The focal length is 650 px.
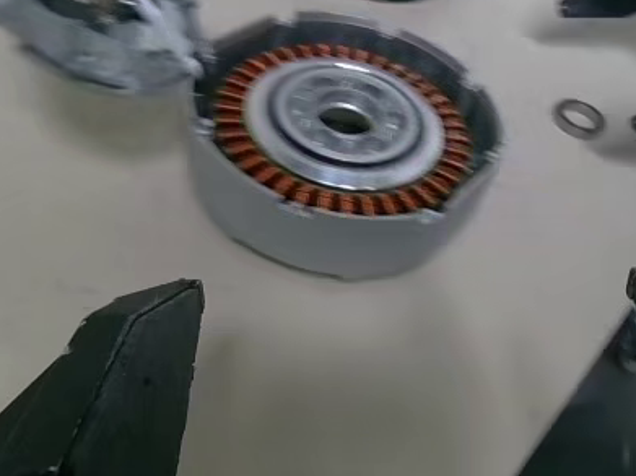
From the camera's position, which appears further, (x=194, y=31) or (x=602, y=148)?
(x=602, y=148)

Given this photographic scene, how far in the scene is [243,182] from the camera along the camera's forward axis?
0.501 feet

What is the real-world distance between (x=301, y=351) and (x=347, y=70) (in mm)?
85

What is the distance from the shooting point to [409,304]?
17.8 centimetres

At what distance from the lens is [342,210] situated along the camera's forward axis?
0.517ft

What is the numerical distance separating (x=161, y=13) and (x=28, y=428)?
0.120 meters

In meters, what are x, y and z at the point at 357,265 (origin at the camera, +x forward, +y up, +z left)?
(0.169, -0.007, -0.010)

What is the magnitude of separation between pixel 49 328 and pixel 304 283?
64 mm

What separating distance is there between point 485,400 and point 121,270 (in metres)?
0.098

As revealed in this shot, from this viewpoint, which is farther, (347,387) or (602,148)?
(602,148)

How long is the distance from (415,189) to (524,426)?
0.217ft

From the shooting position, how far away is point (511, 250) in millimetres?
198

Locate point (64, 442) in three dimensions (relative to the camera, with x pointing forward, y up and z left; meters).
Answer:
(0.062, -0.019, 0.024)

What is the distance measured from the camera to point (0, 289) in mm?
154

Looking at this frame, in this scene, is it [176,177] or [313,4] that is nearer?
[176,177]

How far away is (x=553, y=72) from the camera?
0.854 feet

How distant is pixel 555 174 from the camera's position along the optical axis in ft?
0.730

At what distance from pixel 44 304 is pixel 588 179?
0.587ft

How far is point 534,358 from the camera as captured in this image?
0.174m

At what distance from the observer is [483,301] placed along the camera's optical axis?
18.4cm

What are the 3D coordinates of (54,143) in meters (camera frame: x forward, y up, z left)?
(0.183, 0.027, 0.074)
